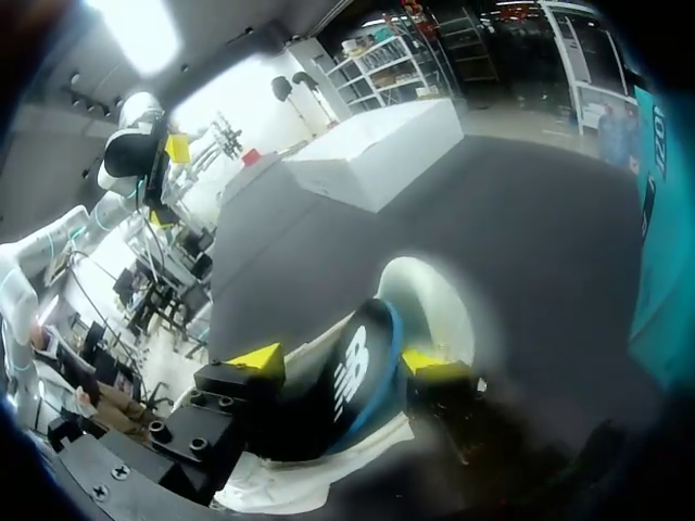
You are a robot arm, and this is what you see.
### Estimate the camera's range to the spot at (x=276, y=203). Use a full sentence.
In camera coordinates, the spot at (x=276, y=203) has a depth of 28.0 inches.

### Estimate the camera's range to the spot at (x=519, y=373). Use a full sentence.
In camera coordinates, the spot at (x=519, y=373) has a depth of 4.7 inches.

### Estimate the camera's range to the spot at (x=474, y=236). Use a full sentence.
In camera coordinates, the spot at (x=474, y=236) has a depth of 9.1 inches.

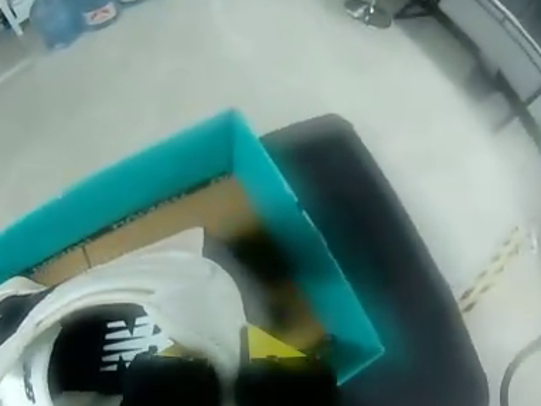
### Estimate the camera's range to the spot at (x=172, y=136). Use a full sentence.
In camera coordinates, the spot at (x=172, y=136) has a depth of 11.1 inches.

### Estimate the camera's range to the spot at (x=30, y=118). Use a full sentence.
In camera coordinates, the spot at (x=30, y=118) has a depth of 49.8 inches.

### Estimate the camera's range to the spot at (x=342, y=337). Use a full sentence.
In camera coordinates, the spot at (x=342, y=337) has a depth of 12.8 inches.

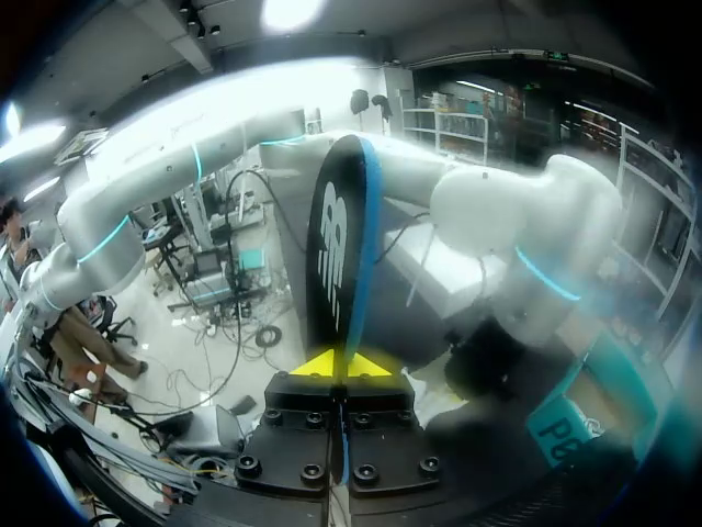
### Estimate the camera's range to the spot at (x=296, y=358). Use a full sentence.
In camera coordinates, the spot at (x=296, y=358) has a depth of 55.8 inches.

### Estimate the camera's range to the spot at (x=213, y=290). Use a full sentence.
In camera coordinates, the spot at (x=213, y=290) has a depth of 69.0 inches.

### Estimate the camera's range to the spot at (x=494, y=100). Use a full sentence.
In camera coordinates, the spot at (x=494, y=100) has a depth of 83.1 inches.

